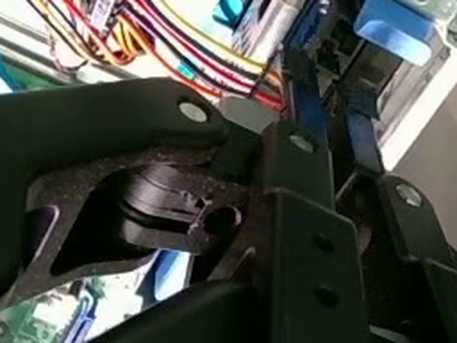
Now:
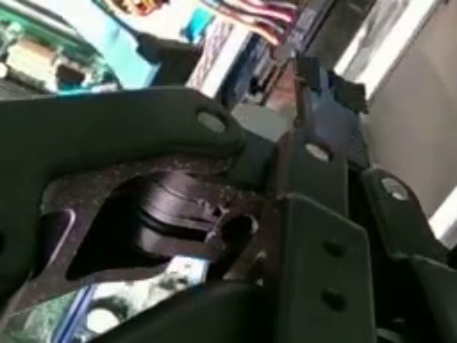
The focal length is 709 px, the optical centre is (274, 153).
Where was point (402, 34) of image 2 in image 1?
[424, 111]
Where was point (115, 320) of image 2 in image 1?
out of view
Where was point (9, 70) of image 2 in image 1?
out of view
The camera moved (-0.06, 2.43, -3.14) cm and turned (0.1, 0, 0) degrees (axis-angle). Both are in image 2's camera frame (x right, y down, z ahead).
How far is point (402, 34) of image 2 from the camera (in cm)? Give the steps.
Same point in image 1: (424, 111)
Lens distortion: small
Corrected for the turn = (424, 111) rotated by (-0.1, 0, 0) degrees = (424, 112)
Parallax in y = 112 - 34 = 78 px
Pixels from centre = 112 - 153 = -41 px
Depth = (focal length × move down - pixels from centre × move ahead) / parallax = (709 × 2.43 - (-41) × (-3.14)) / 78 = (1722.87 - 128.74) / 78 = 1594.13 / 78 = 20.4 cm
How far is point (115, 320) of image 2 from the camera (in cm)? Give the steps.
Same point in image 1: out of view, so can't triangulate
Depth by eye ≈ 43.8 cm
